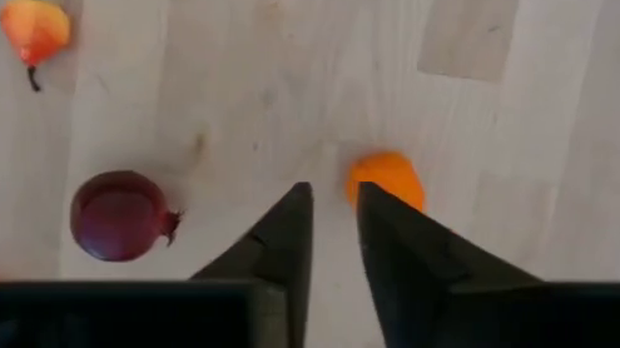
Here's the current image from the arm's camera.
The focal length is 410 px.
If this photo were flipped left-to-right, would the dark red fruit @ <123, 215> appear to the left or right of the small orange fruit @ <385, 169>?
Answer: right
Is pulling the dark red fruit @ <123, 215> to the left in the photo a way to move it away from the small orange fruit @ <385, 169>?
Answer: yes
